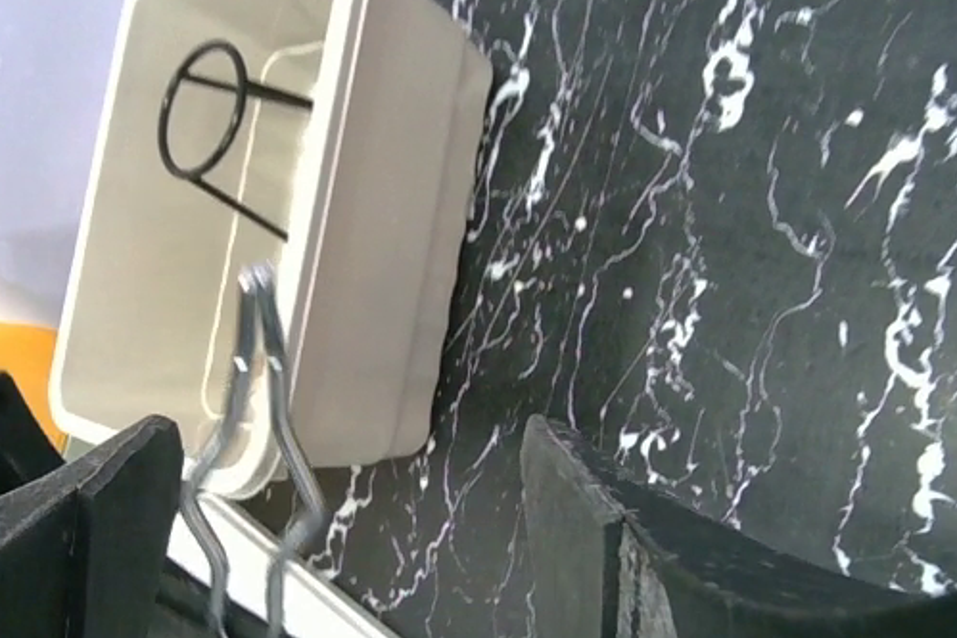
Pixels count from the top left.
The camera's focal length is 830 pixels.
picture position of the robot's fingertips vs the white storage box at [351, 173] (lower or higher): Lower.
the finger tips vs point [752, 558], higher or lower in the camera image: Higher.
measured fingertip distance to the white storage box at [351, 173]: 26.1 centimeters.
